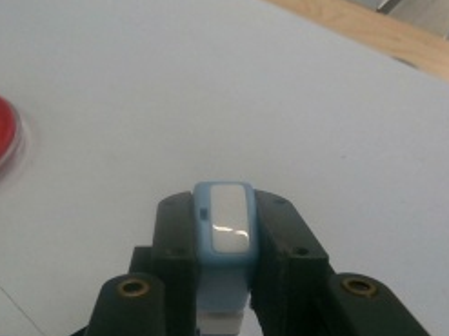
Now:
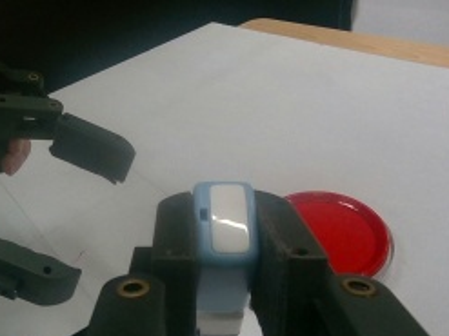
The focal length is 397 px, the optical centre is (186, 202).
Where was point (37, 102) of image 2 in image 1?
moved
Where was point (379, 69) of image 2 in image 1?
out of view
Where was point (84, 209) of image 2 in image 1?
out of view
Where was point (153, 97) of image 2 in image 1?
out of view
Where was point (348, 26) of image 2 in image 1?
out of view
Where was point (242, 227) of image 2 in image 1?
moved
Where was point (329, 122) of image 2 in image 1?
[48, 17]
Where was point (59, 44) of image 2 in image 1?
out of view
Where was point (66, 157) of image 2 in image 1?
moved
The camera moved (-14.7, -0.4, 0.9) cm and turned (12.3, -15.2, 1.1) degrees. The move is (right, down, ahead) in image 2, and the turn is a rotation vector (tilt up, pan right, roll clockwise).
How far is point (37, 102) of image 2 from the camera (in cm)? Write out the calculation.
In image 1: it moved, so can't triangulate
Depth by eye ~ 18.4 cm
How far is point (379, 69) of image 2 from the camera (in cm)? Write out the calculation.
In image 1: out of view, so can't triangulate
Depth by eye ~ 40.1 cm
